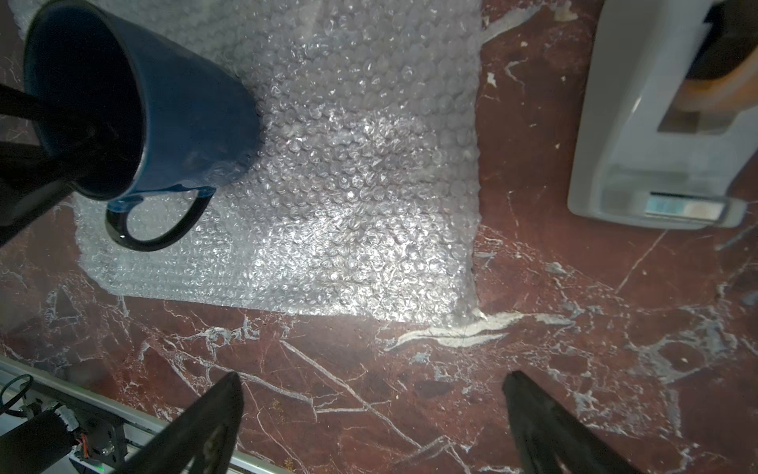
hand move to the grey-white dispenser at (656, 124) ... right: 12.0 cm / up: 7.6 cm / forward: 5.9 cm
